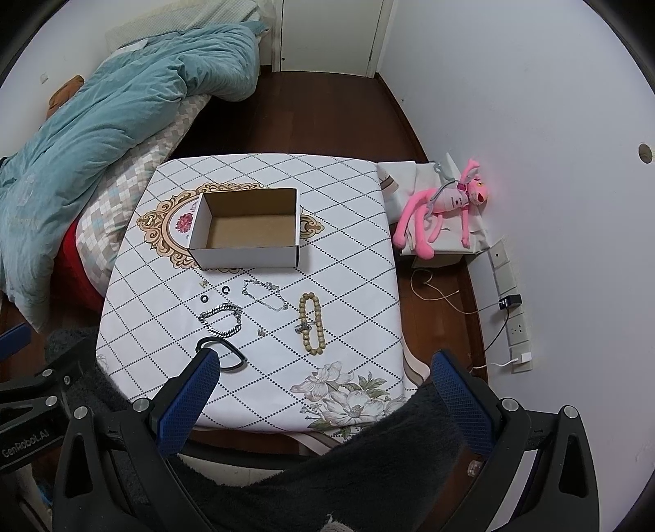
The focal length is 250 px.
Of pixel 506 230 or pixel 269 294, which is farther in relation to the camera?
pixel 506 230

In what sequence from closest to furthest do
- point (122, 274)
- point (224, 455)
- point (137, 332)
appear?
point (224, 455), point (137, 332), point (122, 274)

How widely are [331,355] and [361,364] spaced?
5.0cm

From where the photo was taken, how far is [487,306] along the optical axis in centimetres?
77.8

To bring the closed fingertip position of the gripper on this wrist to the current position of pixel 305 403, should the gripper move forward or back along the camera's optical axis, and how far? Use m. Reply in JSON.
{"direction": "forward", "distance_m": 0.213}

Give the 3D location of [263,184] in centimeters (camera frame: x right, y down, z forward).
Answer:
(-13.3, -20.0, 50.4)

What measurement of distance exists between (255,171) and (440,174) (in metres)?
0.758

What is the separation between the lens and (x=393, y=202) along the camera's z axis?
838 millimetres

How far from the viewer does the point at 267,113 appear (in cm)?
133.7

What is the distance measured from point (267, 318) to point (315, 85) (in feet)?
6.531

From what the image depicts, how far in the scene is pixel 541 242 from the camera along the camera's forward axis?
1.687ft

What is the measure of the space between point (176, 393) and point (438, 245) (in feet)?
2.785

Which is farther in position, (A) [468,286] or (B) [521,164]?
(A) [468,286]

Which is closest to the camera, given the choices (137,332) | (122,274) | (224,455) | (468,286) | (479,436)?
(479,436)

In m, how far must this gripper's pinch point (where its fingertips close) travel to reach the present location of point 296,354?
0.261

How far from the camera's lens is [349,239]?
0.467 metres

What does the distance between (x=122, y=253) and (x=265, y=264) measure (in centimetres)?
32.6

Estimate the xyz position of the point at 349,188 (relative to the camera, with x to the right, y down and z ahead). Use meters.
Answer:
(0.052, -0.194, 0.522)

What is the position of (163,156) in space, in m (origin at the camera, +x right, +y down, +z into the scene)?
(-0.464, -0.349, 0.550)

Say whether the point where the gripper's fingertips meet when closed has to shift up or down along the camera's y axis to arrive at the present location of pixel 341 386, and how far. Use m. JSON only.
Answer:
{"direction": "down", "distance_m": 0.129}

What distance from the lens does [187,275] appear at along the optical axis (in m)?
0.404

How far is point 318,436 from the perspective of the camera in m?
0.340

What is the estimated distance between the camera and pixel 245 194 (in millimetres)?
415

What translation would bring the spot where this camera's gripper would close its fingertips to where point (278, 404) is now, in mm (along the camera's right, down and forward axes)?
(-72, 152, 208)

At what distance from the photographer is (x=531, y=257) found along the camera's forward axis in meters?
0.559

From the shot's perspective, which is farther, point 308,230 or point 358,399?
point 308,230

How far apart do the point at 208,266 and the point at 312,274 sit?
18.1 cm
